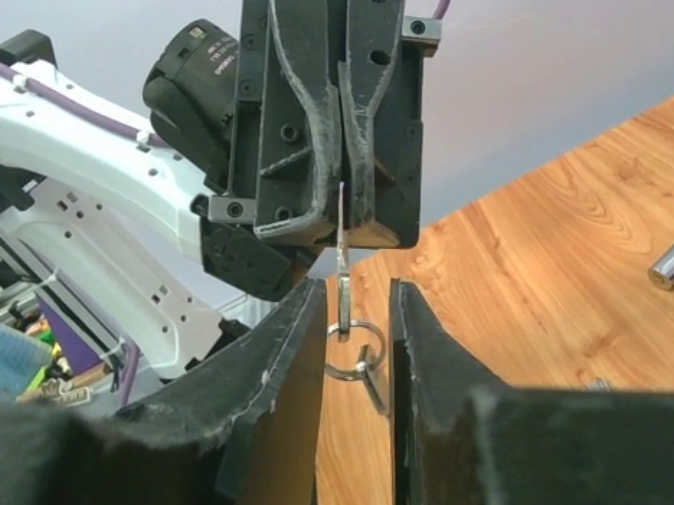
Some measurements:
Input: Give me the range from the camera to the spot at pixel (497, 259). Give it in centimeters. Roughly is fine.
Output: 69 centimeters
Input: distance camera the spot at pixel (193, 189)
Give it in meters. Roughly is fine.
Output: 0.37 meters
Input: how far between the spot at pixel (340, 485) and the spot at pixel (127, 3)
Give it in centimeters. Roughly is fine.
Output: 57 centimeters
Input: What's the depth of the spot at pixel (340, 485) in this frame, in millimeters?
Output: 563 millimeters
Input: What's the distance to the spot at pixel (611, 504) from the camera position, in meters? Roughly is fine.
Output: 0.03 meters
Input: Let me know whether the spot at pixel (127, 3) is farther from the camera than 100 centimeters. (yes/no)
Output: no
